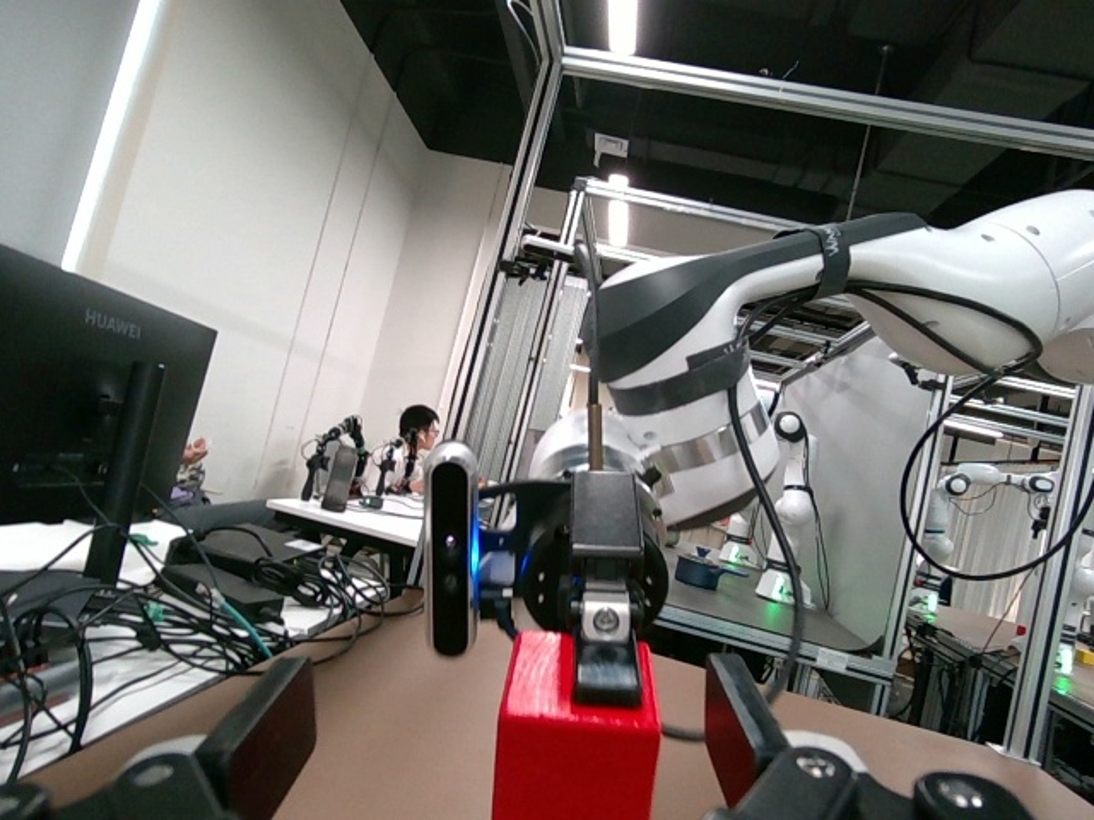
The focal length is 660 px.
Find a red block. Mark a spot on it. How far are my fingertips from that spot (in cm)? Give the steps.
Where the fingertips would meet: pixel (510, 667), depth: about 16.4 cm
Red block: pixel (571, 759), depth: about 21.8 cm
Forward = object depth - fingertip depth = 21.8 - 16.4 = 5.4 cm
Right of the fingertips: about 1.7 cm
Down from the fingertips: about 5.1 cm
Total distance = sqrt(forward^2 + right^2 + down^2) = sqrt(5.4^2 + 1.7^2 + 5.1^2) = 7.6 cm
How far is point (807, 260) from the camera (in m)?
0.505
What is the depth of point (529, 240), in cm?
140.0
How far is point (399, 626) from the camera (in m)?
1.137
